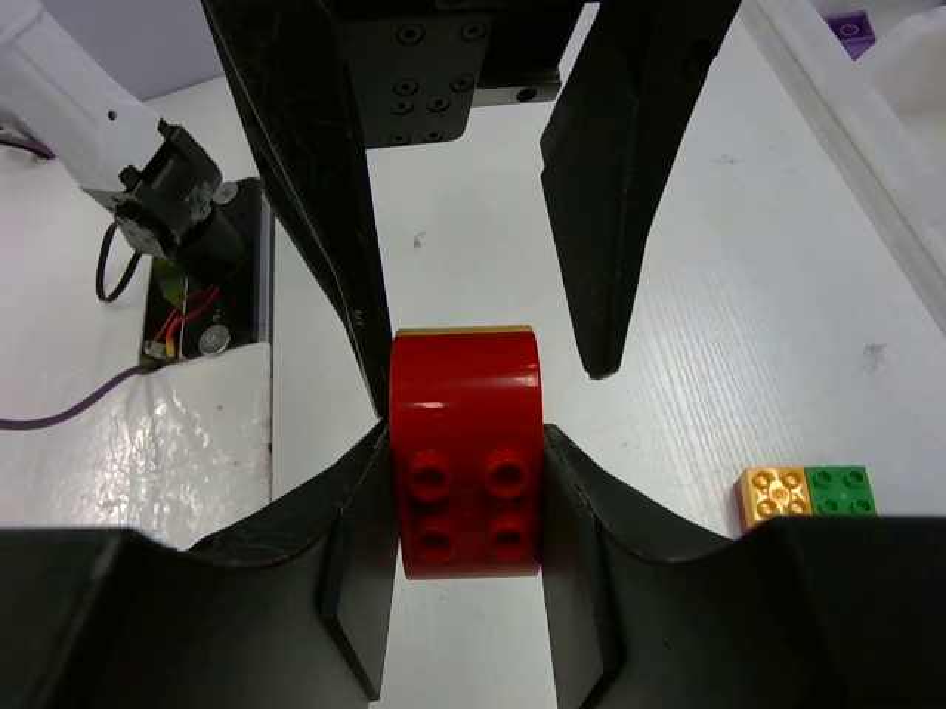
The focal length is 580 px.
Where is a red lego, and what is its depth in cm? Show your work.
Location: (467, 435)
Opposite edges: (464, 331), (470, 576)
Apparent size = √((470 - 464)² + (576 - 331)²) = 245 px
Real size ≈ 5.6 cm
Distance = focal length · real size / apparent size = 580 · 5.6 / 245 = 13.3 cm
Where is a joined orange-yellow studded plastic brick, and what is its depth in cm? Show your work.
Location: (770, 494)
Opposite edges: (738, 502), (808, 484)
Apparent size = √((808 - 738)² + (502 - 484)²) = 72 px
Real size ≈ 3.9 cm
Distance = focal length · real size / apparent size = 580 · 3.9 / 72 = 31.4 cm
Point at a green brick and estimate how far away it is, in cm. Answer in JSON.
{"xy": [838, 488], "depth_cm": 32.1}
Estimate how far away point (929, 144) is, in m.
0.44
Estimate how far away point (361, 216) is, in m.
0.12
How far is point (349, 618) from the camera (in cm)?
8.6
